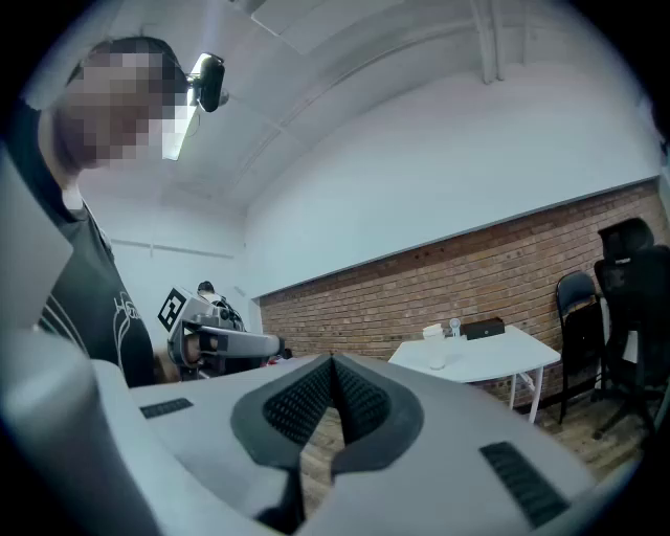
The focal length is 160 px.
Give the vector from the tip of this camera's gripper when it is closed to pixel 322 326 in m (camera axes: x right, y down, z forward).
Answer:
(-0.116, 0.495, 1.464)

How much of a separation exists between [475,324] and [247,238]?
304.9 cm

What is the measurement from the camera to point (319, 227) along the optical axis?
4.927 ft

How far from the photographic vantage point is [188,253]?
169.1 centimetres

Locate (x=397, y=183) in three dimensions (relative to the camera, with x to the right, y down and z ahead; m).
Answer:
(0.484, -0.693, 1.085)

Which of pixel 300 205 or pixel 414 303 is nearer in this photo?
pixel 414 303

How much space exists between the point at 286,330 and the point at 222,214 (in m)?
2.134

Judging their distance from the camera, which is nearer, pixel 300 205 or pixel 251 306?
pixel 300 205

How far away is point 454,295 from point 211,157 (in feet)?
9.760

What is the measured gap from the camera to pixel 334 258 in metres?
1.372

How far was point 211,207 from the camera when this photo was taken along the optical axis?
81.42 inches

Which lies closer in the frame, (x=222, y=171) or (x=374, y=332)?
(x=374, y=332)

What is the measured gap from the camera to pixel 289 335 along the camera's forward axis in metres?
1.859

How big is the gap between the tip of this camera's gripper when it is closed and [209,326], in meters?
0.181

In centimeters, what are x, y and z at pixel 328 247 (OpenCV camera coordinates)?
(-6.2, -23.0, 142.3)

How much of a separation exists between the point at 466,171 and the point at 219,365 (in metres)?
1.477

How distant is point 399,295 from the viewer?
1.164m

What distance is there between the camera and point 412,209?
1.012m

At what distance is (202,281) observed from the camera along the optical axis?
1.782 m

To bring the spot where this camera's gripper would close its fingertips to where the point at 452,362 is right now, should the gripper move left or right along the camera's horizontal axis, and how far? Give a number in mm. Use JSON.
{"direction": "right", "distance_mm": 551}

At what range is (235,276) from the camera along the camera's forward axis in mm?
2192

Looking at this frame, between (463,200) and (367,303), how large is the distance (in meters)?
1.047

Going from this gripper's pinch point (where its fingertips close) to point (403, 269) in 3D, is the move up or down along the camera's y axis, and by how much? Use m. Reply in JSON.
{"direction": "up", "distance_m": 0.078}

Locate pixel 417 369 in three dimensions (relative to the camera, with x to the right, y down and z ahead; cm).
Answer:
(38.9, 45.6, 63.2)

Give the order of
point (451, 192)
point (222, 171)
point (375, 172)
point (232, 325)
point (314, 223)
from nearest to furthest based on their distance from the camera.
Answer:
point (232, 325) < point (451, 192) < point (375, 172) < point (314, 223) < point (222, 171)

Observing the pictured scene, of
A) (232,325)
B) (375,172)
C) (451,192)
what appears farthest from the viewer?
(375,172)

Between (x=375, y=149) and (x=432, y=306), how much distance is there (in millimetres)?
1424
